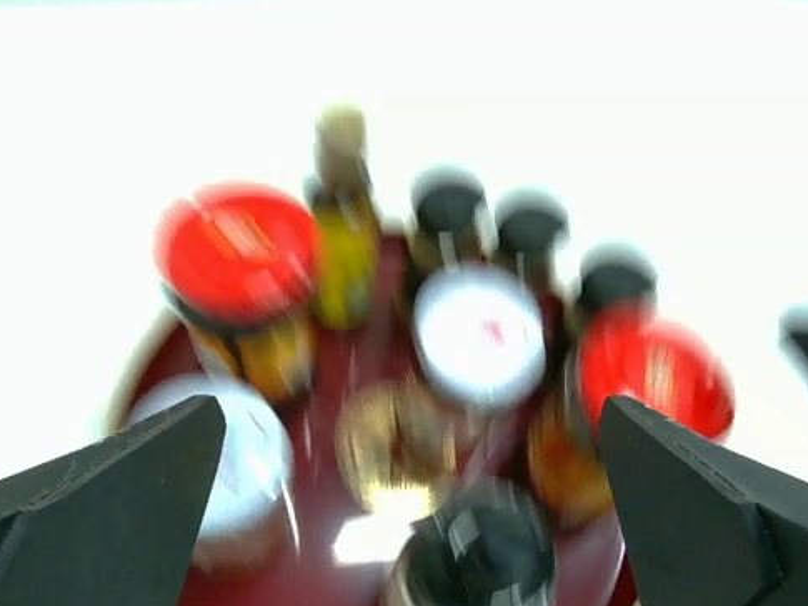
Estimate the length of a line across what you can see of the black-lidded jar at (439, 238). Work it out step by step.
Actual size ≈ 3.8 cm
Edge pixels: (410, 238), (482, 238)
Apparent size = 482 − 410 = 72 px
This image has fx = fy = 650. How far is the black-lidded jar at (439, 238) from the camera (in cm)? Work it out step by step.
Depth = focal length × actual size / apparent size = 650 × 3.8 / 72 = 34.3 cm
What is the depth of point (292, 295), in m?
0.265
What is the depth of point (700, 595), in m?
0.096
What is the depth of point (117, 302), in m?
0.396
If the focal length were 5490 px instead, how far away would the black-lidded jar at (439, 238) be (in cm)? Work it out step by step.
Depth = focal length × actual size / apparent size = 5490 × 3.8 / 72 = 289.8 cm
